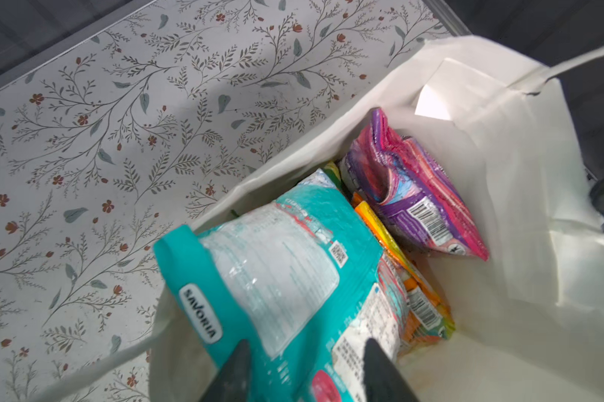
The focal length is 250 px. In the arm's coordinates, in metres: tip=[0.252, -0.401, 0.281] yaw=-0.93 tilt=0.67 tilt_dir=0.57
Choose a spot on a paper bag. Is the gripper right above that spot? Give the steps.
Paper bag: at (530, 225)
Spot straight below the gripper: (302, 347)
Error right in the image ≈ 0.135 m
Error up in the image ≈ 0.052 m
Image right, in the arm's axes = (cos(yaw), sin(yaw)) = (cos(-0.93), sin(-0.93)) = (0.598, -0.802)
Image up, in the arm's axes = (-sin(yaw), cos(yaw)) = (0.802, 0.598)
Move = error right * image right + error up * image up = 0.135 * (0.598, -0.802) + 0.052 * (0.802, 0.598) = (0.122, -0.077) m
Goal = tip + move = (0.252, -0.401) + (0.122, -0.077) = (0.374, -0.478) m
Distance to move = sqrt(0.122^2 + (-0.077)^2) = 0.144 m
Lined up (within 0.02 m)? 0.144 >= 0.02, so no
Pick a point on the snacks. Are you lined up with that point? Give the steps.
Snacks: at (288, 281)
Spot straight below the gripper: (302, 347)
Error right in the image ≈ -0.006 m
Error up in the image ≈ 0.025 m
Image right, in the arm's axes = (cos(yaw), sin(yaw)) = (cos(-0.93), sin(-0.93)) = (0.598, -0.802)
Image up, in the arm's axes = (-sin(yaw), cos(yaw)) = (0.802, 0.598)
Move = error right * image right + error up * image up = -0.006 * (0.598, -0.802) + 0.025 * (0.802, 0.598) = (0.016, 0.020) m
Goal = tip + move = (0.252, -0.401) + (0.016, 0.020) = (0.268, -0.381) m
Distance to move = sqrt(0.016^2 + 0.020^2) = 0.026 m
Lined up (within 0.02 m)? 0.026 >= 0.02, so no
